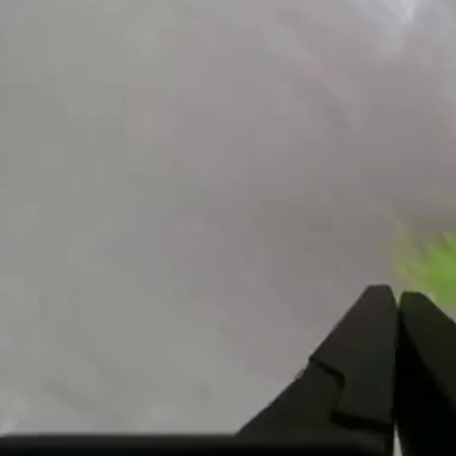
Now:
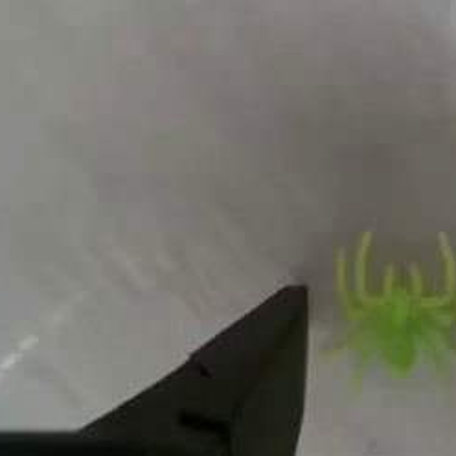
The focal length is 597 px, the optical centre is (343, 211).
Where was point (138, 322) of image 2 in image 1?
[259, 316]
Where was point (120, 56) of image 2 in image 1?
[219, 116]
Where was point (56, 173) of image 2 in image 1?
[184, 212]
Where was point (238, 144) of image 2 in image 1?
[312, 163]
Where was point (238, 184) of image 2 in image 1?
[317, 193]
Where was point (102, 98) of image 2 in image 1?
[210, 149]
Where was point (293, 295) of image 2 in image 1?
on the gripper
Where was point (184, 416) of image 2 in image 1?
on the gripper
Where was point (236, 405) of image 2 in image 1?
on the gripper
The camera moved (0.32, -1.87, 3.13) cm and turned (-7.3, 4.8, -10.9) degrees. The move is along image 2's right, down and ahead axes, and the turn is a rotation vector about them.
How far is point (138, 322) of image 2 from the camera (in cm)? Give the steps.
Match in image 1: (259, 316)
Lens distortion: small
Corrected for the turn = (259, 316) rotated by (7.3, -4.8, 10.9) degrees = (198, 218)
Parallax in y = 218 - 322 = -104 px
Pixels from centre = 218 - 211 = 7 px
Depth = (focal length * move down - pixels from centre * move ahead) / parallax = (597 * (-1.87) - 7 * 3.13) / (-104) = (-1116.39 - 21.91) / (-104) = -1138.3 / (-104) = 10.9 cm
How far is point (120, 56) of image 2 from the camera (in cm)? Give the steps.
Match in image 1: (219, 116)
Lens distortion: small
Corrected for the turn = (219, 116) rotated by (7.3, -4.8, 10.9) degrees = (190, 5)
Parallax in x = 190 - 120 = 70 px
Pixels from centre = 190 - 343 = -153 px
Depth = (focal length * move right - pixels from centre * move ahead) / parallax = (597 * 0.32 - (-153) * 3.13) / 70 = (191.04 - (-478.89)) / 70 = 669.93 / 70 = 9.6 cm
